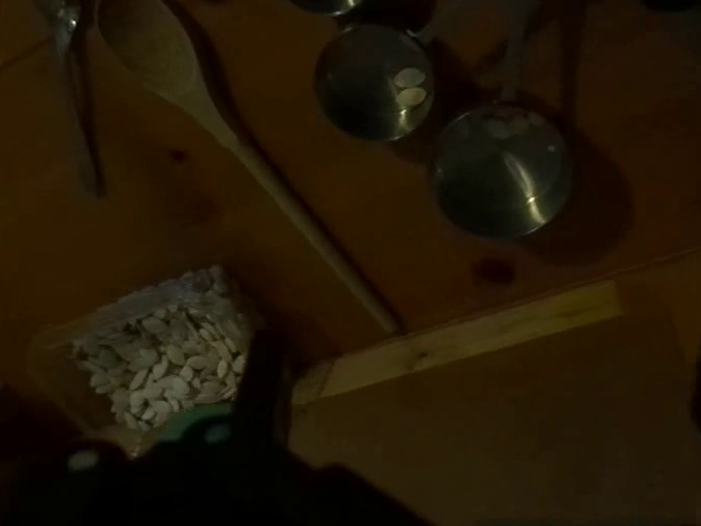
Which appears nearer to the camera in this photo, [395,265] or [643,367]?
[643,367]

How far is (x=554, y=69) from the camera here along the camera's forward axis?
0.442m

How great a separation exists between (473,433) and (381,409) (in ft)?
0.265

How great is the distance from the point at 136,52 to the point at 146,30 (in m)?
0.017

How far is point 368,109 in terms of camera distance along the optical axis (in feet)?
1.501

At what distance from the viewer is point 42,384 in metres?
0.697

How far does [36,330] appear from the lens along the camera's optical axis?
66.2cm

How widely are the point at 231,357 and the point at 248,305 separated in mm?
42

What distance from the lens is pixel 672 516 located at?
0.368 meters

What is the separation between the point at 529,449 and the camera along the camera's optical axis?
1.470ft

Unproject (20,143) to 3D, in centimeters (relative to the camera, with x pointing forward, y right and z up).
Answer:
(54.3, -23.6, 8.6)

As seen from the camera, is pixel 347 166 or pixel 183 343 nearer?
pixel 347 166

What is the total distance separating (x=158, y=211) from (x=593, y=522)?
36.0 centimetres

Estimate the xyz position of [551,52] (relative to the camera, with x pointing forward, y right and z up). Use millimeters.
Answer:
(436, 116, 122)

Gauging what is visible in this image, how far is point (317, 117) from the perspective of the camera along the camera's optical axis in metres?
0.491

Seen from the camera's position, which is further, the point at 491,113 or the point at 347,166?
the point at 347,166

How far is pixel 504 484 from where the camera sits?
440 mm

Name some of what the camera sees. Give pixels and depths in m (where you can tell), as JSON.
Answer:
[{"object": "metal spoon", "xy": [62, 17], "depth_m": 0.472}, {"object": "clear plastic container", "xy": [51, 369]}, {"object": "wooden spoon", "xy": [152, 43], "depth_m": 0.471}, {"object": "large measuring cup", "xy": [489, 194], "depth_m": 0.463}]
